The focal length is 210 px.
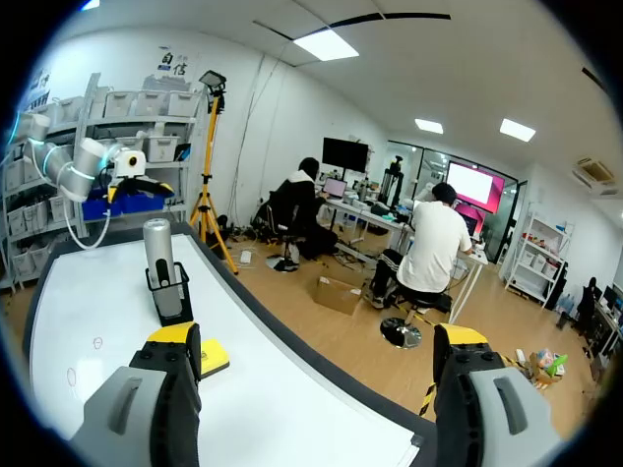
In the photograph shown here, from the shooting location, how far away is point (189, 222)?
1935 millimetres

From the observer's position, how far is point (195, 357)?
6.9 cm

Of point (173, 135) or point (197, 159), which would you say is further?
point (197, 159)

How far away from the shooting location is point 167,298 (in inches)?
11.17

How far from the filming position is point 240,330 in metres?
0.346

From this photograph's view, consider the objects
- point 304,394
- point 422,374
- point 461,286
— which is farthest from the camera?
point 461,286

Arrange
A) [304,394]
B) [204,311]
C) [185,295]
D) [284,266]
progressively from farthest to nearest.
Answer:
[284,266] → [204,311] → [185,295] → [304,394]

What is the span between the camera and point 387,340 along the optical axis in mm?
1342

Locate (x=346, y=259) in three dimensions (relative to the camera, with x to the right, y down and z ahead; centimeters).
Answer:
(45.1, 32.6, 260.8)

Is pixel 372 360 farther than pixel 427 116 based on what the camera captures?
No

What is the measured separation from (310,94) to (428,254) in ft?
10.436

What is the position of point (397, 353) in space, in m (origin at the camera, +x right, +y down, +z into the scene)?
(0.611, 0.862, 1.220)

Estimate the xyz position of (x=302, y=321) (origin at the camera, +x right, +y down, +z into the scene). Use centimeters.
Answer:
(-6.9, 65.2, 145.2)

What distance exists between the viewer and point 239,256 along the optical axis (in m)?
2.186

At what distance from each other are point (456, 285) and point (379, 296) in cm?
166.4

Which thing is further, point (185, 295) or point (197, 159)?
point (197, 159)

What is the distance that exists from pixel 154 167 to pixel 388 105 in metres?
4.116

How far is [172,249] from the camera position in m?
0.559

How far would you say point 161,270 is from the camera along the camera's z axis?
0.276m

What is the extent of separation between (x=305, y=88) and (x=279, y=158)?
1.331 metres

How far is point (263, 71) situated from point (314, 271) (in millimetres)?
2827

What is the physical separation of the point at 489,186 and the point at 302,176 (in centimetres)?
181.9

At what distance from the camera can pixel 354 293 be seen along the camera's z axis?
1501 millimetres
